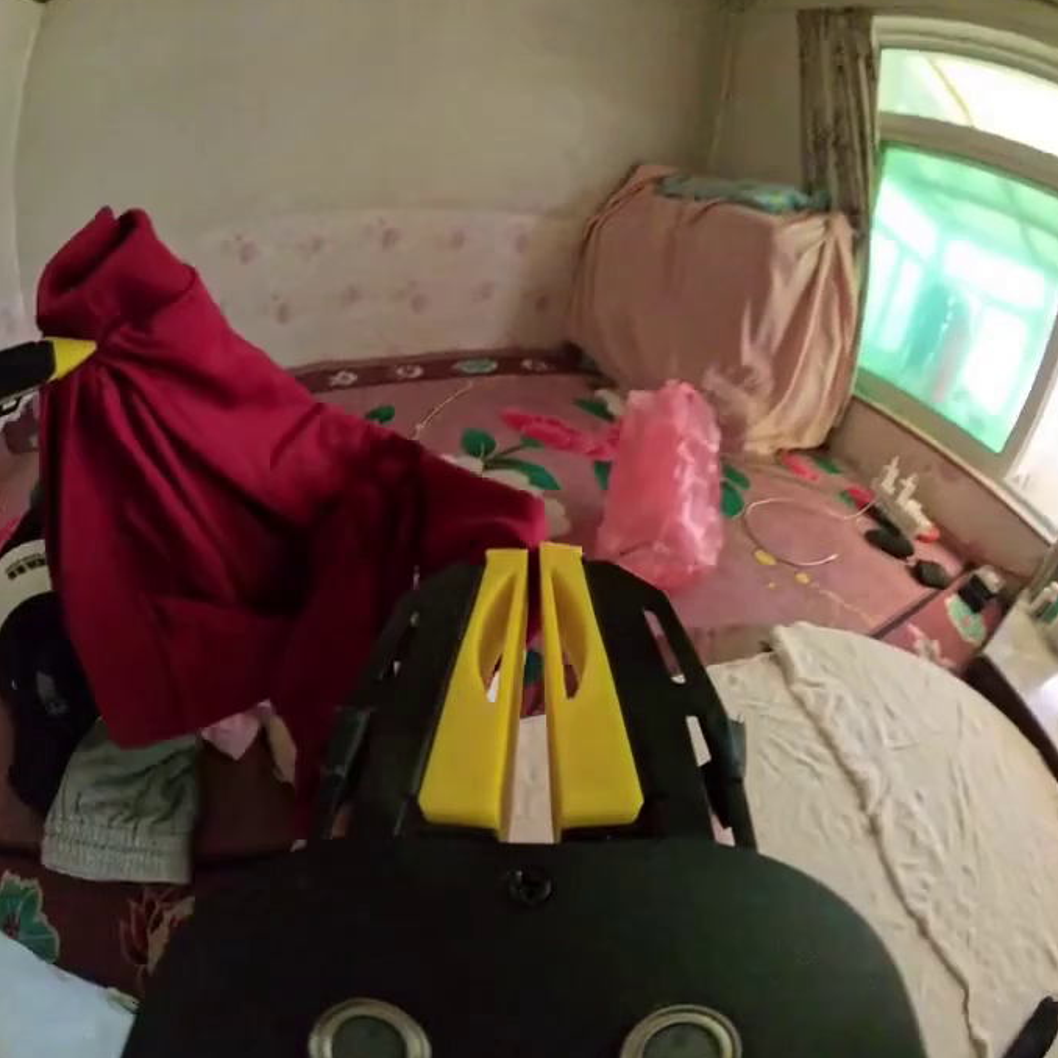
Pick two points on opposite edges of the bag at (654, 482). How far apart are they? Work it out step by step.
Actual size ≈ 19.5 cm
Edges: (610, 474), (720, 495)
Size in pixels = √((720 − 610)² + (495 − 474)²) = 112 px
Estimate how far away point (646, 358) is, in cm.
130.9
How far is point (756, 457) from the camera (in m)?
1.175
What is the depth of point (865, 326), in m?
1.132
